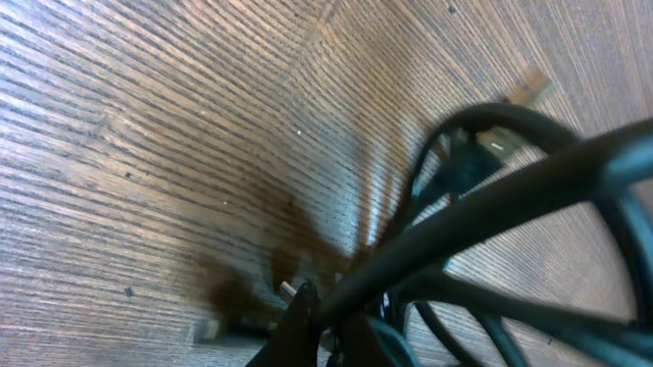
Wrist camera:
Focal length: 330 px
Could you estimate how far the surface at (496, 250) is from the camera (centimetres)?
Approximately 20.3 centimetres
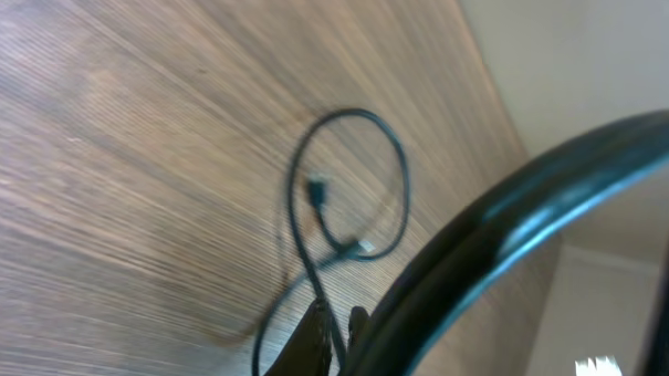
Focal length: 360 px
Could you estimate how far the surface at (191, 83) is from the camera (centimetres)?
Approximately 21.8 centimetres
